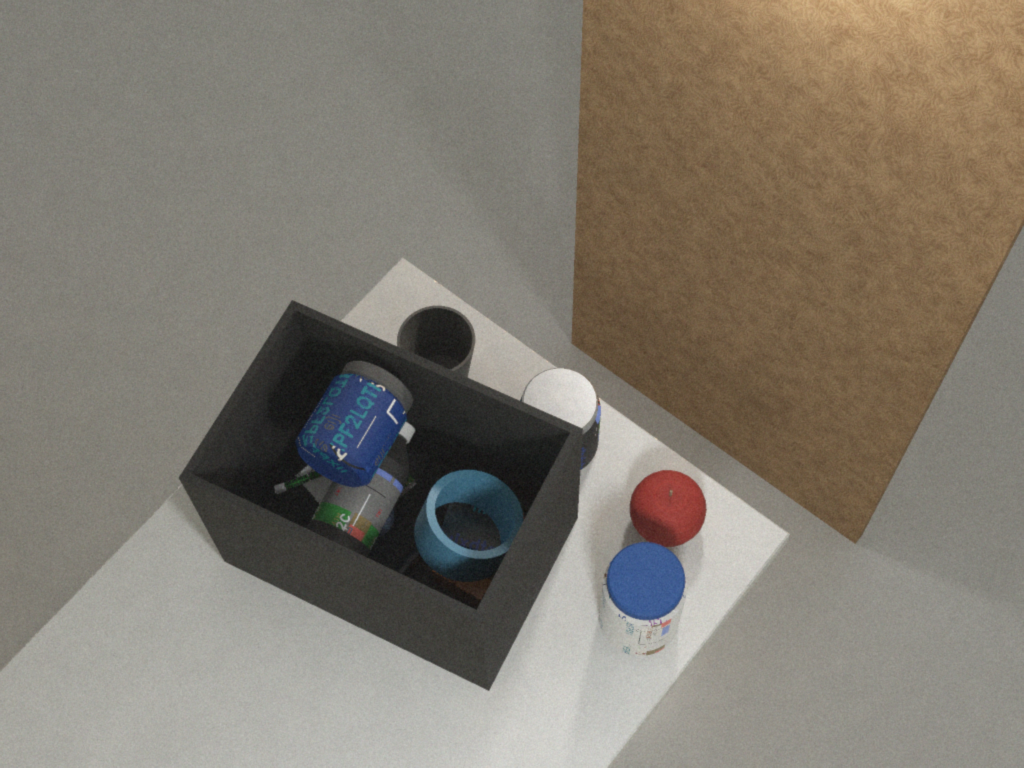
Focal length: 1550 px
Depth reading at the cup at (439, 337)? Looks like 164 centimeters.
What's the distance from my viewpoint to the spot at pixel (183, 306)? Maybe 253 centimeters.
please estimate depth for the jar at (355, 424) I'd estimate 139 centimeters.
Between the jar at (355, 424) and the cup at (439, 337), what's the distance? I'd say 27 centimeters.
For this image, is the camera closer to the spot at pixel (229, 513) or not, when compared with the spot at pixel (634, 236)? Yep.
